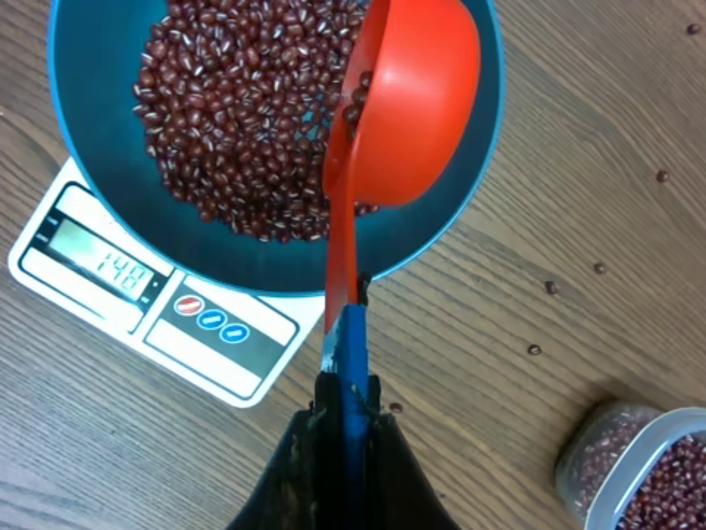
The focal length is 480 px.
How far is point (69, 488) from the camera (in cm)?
27.3
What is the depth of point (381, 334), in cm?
29.9
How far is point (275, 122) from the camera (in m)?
0.221
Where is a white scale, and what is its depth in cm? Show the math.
Pixel: (224, 336)
Edge pixels: (32, 216), (290, 358)
Apparent size = √((290 − 32)² + (358 − 216)²) = 294 px
Actual size ≈ 15.2 cm
Distance = focal length × actual size / apparent size = 480 × 15.2 / 294 = 24.8 cm
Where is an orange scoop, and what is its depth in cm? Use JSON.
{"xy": [416, 46], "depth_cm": 13.8}
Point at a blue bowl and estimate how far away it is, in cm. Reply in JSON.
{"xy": [100, 28], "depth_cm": 18.0}
